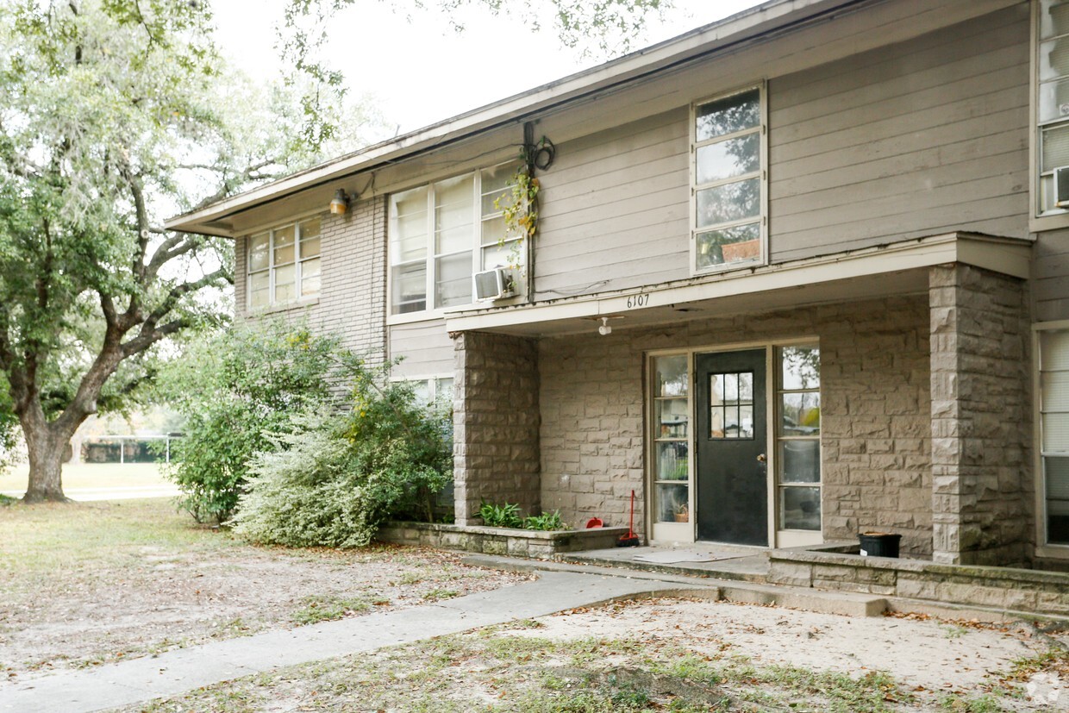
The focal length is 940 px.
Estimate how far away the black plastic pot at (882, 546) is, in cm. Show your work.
Opposite edges: (859, 543), (900, 546)
True size ≈ 34.2 cm
Apparent size = √((900 − 859)² + (546 − 543)²) = 41 px
Distance = focal length × true size / apparent size = 940 × 34.2 / 41 = 784.1 cm
